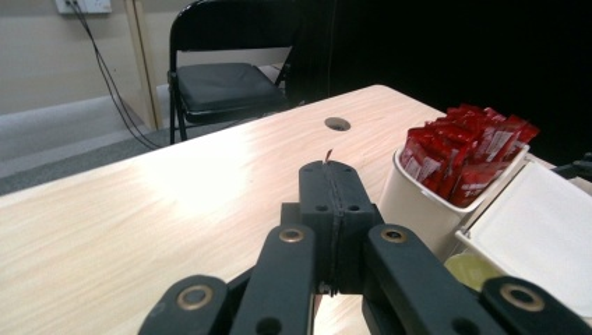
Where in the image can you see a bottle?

I can't answer that: there isn't a bottle in the photo.

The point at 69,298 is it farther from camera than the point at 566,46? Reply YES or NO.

NO

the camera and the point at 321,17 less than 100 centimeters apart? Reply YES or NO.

NO

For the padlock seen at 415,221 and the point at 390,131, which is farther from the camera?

No padlock in view, so I can't say.

